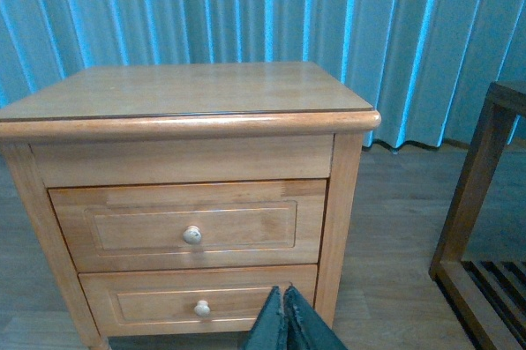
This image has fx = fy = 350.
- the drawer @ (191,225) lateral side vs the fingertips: left
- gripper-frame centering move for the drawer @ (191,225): left 3.4 inches; down 7.4 inches
